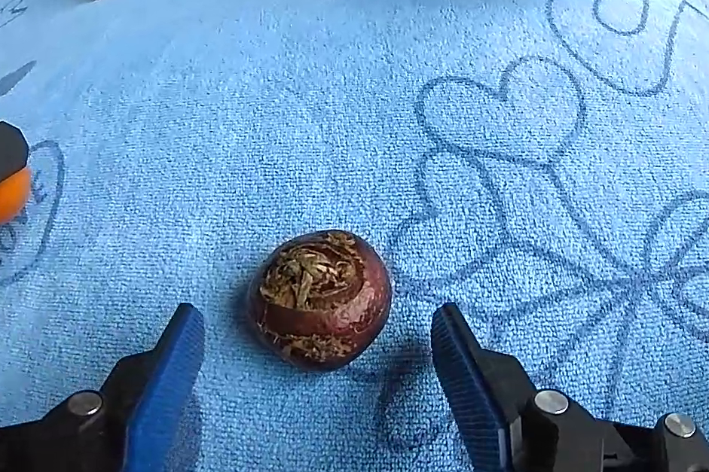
Question: Determine whether the dark brown fruit seen at (320, 295) is wider than 0.08m.
Answer: no

Question: For this image, determine the depth of the dark brown fruit seen at (320, 295).
Answer: 0.118m

